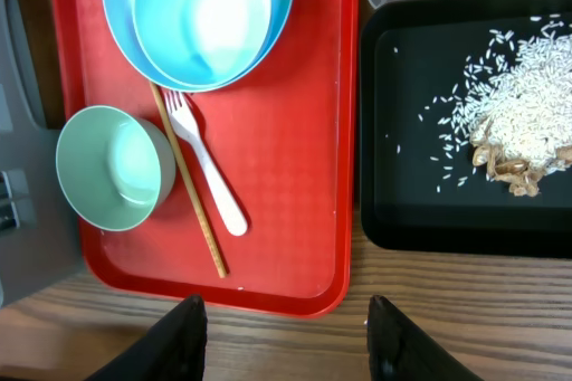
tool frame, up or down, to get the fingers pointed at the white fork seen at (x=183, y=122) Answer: Shift down.
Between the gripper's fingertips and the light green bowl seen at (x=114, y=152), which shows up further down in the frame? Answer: The gripper's fingertips are further down in the frame.
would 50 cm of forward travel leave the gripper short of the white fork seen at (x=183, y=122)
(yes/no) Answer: No
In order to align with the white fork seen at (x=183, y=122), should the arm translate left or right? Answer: I'd say left.
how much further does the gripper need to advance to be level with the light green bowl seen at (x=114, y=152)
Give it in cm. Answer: It's 28.5 cm.
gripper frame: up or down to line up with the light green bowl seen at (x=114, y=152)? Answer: Shift down.
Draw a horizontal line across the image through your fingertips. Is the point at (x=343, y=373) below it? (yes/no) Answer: Yes.
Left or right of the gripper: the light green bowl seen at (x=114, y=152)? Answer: Left, I think.
